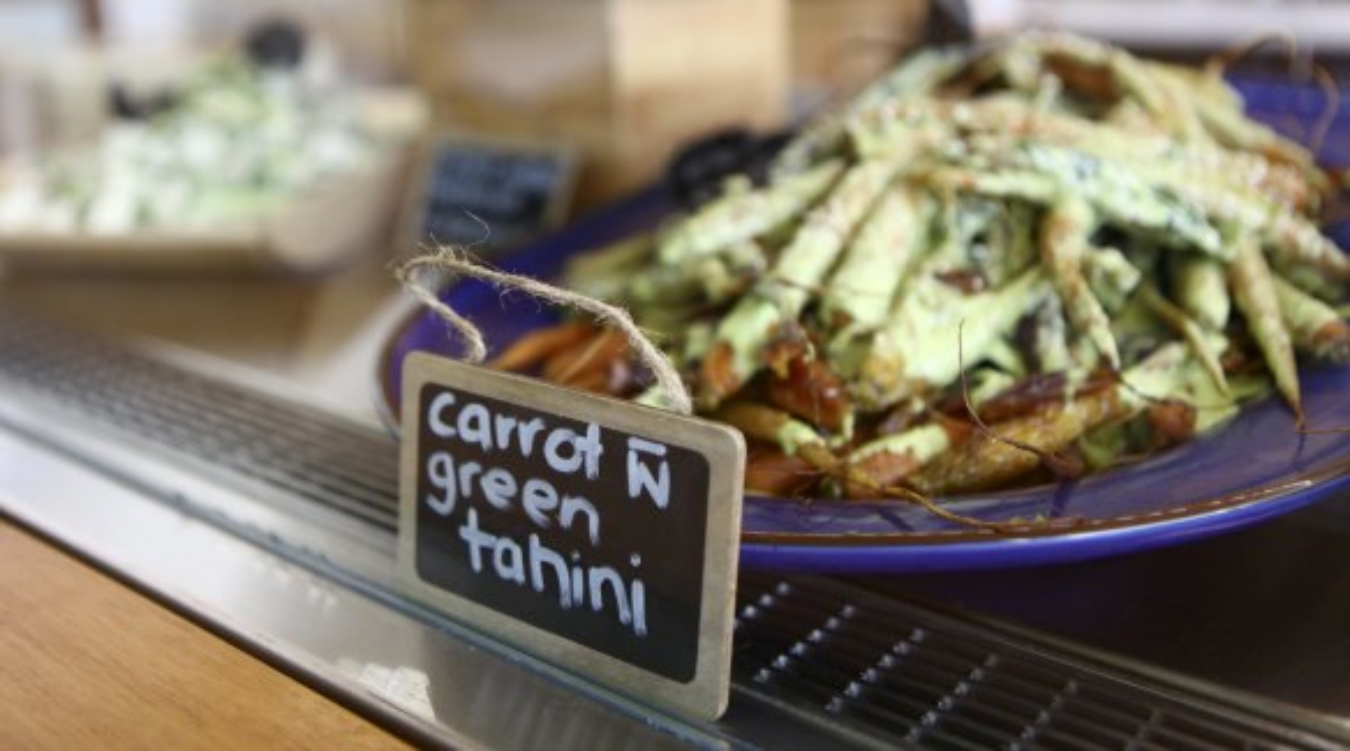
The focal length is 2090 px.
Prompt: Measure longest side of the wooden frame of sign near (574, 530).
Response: 9.6cm

